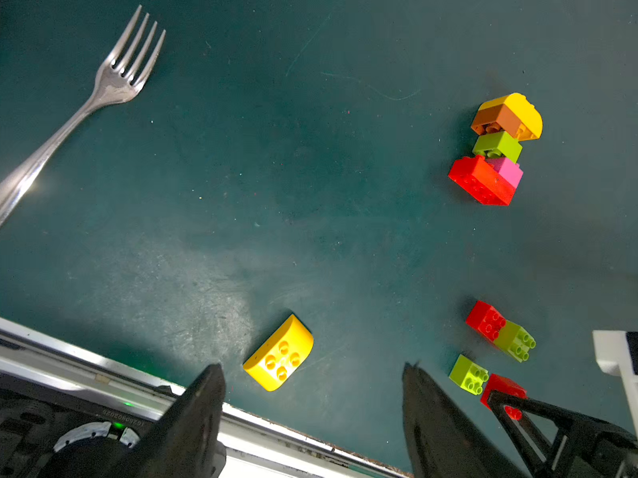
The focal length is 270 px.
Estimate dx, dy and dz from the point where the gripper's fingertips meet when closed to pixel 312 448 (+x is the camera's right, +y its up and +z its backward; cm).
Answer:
(-0.7, -15.8, -19.0)

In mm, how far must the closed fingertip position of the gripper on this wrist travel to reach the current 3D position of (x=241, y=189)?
171

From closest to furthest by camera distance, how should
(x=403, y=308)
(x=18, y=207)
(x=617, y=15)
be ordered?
(x=18, y=207), (x=403, y=308), (x=617, y=15)

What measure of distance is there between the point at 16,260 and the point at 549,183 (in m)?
0.539

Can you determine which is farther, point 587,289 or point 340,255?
point 587,289

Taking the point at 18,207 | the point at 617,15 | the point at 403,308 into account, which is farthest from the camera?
the point at 617,15

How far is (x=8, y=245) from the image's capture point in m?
0.184

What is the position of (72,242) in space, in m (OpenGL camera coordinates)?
(-0.182, -0.002, -0.195)

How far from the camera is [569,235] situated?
14.56 inches

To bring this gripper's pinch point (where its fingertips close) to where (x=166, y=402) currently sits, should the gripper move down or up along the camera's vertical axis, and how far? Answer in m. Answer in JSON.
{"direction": "down", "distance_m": 0.086}

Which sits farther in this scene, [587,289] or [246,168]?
[587,289]

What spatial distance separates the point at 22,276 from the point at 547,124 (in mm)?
537

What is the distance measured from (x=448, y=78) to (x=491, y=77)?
5.9 centimetres

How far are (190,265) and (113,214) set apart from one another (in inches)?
2.59

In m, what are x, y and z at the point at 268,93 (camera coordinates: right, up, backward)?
(-0.043, 0.116, -0.224)

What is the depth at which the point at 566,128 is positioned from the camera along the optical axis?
0.341 meters

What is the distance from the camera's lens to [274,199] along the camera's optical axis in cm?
23.8

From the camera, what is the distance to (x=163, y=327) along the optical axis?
8.79 inches

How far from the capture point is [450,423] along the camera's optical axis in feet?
0.225

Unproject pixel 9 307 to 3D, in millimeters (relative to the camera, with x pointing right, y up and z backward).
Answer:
(-221, -46, -189)

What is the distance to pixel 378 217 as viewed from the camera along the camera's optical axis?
0.896 feet

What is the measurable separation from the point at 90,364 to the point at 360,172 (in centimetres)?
27.3

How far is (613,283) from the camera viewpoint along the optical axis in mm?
418

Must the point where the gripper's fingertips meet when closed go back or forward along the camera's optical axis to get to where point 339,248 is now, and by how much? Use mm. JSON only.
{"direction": "forward", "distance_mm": 167}

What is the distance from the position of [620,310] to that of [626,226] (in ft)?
0.420

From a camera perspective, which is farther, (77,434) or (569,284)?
(569,284)

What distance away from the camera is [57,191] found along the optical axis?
188 mm
